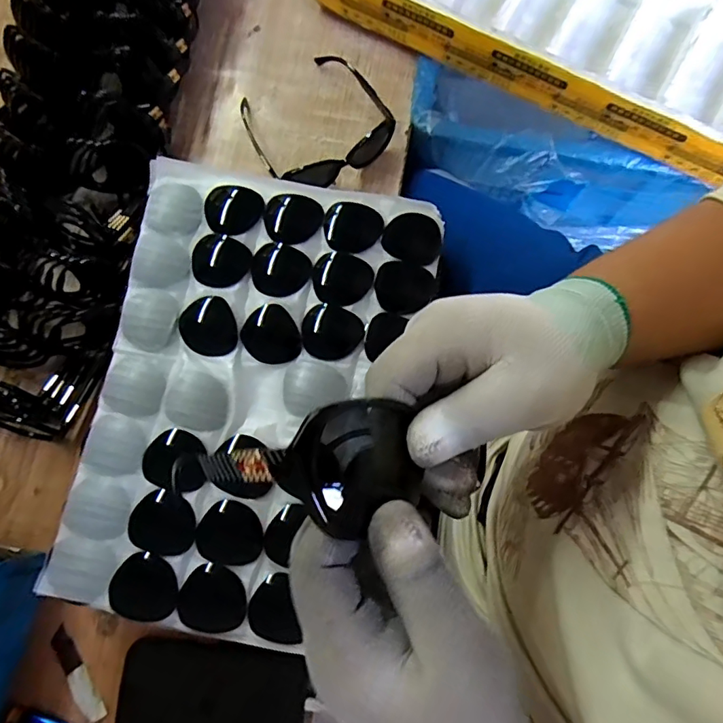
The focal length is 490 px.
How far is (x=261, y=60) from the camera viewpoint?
0.586 metres

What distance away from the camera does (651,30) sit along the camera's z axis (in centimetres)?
56.8

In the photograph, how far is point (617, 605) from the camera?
0.822 feet

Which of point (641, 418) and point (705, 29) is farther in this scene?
point (705, 29)

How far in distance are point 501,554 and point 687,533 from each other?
0.112 m

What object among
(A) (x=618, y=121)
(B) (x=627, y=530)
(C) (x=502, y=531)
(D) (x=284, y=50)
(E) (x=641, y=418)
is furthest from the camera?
(D) (x=284, y=50)

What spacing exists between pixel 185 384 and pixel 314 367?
0.359 feet

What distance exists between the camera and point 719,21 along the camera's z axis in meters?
0.555

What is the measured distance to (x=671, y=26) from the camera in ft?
1.886

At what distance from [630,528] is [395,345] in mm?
169

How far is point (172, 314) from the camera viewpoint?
430 millimetres

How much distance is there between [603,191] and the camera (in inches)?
24.35

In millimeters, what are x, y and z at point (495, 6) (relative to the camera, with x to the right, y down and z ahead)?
(158, -418, 578)

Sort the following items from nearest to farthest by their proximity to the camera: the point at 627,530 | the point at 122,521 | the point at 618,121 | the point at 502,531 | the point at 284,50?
the point at 627,530 < the point at 502,531 < the point at 122,521 < the point at 618,121 < the point at 284,50

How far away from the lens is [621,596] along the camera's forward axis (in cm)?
25.1

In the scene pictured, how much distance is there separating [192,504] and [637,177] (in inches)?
23.63

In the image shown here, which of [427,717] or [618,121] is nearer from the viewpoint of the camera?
[427,717]

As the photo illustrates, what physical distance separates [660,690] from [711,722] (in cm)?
2.2

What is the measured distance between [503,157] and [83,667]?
68.6 cm

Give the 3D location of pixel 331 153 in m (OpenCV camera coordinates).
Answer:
(-0.034, -0.240, 0.565)

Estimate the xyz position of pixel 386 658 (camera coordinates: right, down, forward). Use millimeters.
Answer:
(9, 109, 179)

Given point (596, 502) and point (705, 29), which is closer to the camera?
point (596, 502)

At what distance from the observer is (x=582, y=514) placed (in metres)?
0.276
